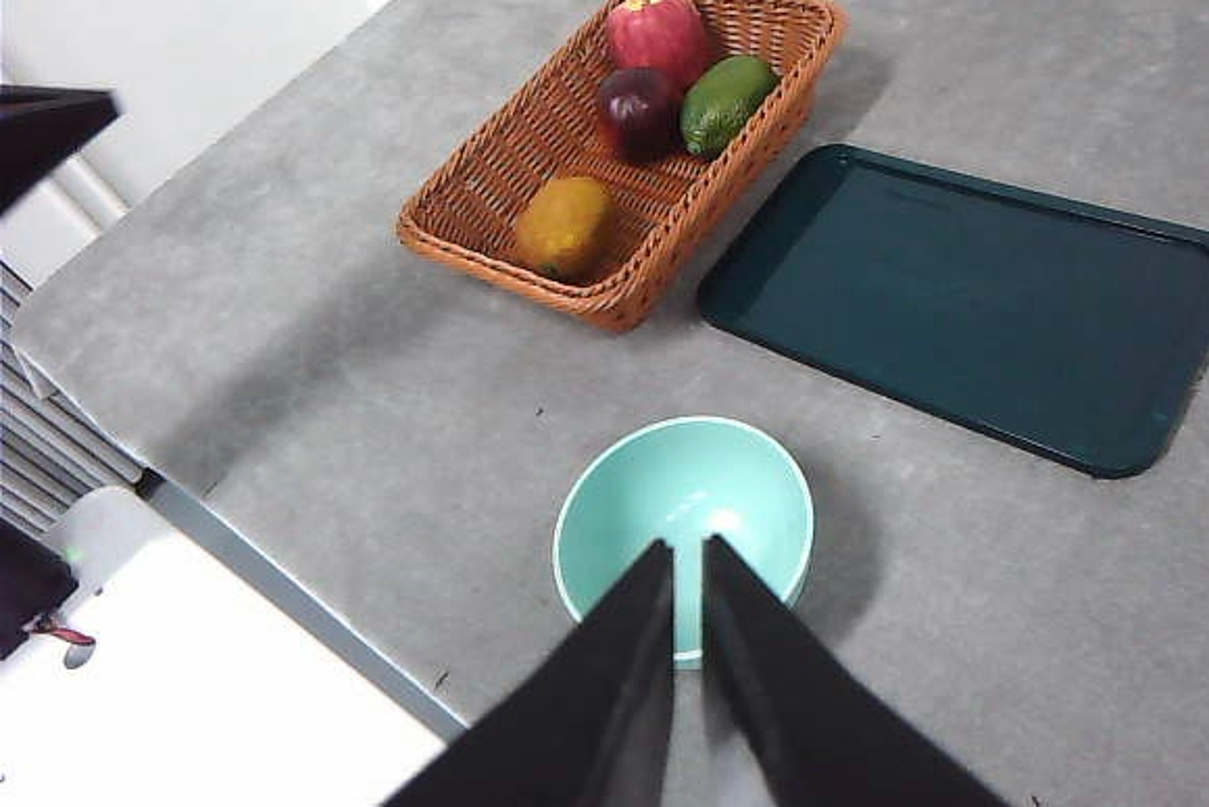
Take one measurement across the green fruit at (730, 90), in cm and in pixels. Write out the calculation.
True size ≈ 7.2 cm
Opposite edges: (684, 145), (757, 59)
Apparent size = √((757 − 684)² + (145 − 59)²) = 113 px
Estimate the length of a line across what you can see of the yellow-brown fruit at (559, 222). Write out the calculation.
True size ≈ 5.5 cm
Opposite edges: (526, 208), (604, 242)
Apparent size = √((604 − 526)² + (242 − 208)²) = 85 px
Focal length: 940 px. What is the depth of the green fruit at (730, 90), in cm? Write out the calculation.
Distance = focal length × true size ÷ apparent size = 940 × 7.2 ÷ 113 = 59.9 cm
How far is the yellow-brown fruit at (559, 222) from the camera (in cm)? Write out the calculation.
Distance = focal length × true size ÷ apparent size = 940 × 5.5 ÷ 85 = 60.8 cm
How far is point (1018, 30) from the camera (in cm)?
65.8
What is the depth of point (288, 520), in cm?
54.4
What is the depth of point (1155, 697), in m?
0.379
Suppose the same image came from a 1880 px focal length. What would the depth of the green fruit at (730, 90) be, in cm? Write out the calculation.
Distance = focal length × true size ÷ apparent size = 1880 × 7.2 ÷ 113 = 119.8 cm
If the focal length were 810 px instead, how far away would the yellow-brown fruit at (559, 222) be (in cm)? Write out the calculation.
Distance = focal length × true size ÷ apparent size = 810 × 5.5 ÷ 85 = 52.4 cm
